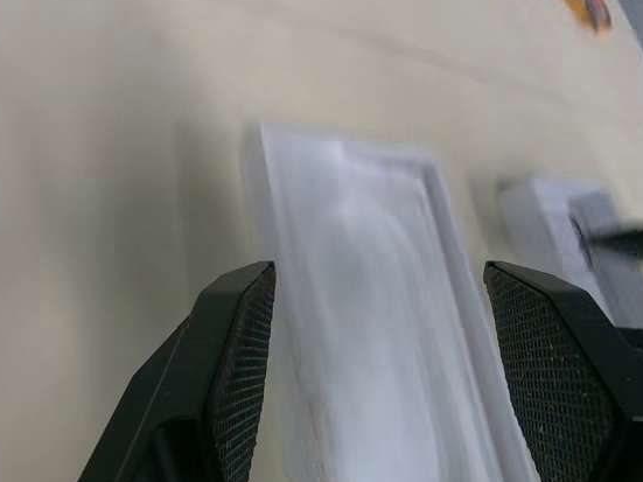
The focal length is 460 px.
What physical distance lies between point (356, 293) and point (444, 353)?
4.9 cm

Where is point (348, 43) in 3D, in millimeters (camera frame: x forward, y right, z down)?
(249, 15, -108)

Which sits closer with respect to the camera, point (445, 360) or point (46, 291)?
point (46, 291)

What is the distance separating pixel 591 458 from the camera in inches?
2.41

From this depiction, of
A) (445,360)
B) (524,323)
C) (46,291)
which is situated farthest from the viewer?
(445,360)

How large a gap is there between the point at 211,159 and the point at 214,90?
0.034m

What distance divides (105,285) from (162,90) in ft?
0.259

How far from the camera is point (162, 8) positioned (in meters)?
0.189

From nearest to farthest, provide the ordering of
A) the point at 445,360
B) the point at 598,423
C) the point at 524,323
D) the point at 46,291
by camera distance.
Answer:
the point at 598,423, the point at 524,323, the point at 46,291, the point at 445,360

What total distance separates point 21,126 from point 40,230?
35 millimetres

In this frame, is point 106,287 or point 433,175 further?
point 433,175

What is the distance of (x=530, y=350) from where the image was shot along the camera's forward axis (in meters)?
0.081

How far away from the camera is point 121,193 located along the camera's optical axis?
14.9 centimetres

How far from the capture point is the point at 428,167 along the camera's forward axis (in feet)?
0.732

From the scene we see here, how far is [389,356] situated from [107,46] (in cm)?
15.5

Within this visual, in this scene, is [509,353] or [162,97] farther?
[162,97]

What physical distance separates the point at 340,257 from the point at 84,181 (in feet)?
0.297

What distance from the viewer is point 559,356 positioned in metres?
0.069

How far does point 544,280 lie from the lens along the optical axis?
3.21 inches

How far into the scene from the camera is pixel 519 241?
25.9cm

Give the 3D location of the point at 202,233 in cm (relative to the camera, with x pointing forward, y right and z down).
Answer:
(15.8, -4.0, -0.2)

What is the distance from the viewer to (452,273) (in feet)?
0.686

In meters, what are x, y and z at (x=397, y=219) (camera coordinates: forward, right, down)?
(0.203, 0.034, -0.009)
